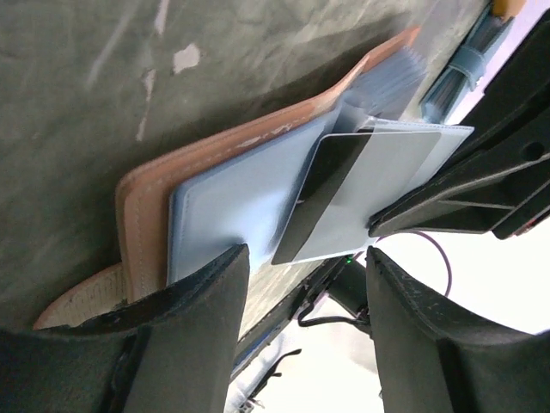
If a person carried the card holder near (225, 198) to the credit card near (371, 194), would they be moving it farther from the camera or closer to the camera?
farther
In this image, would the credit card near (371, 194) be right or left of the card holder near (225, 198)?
right
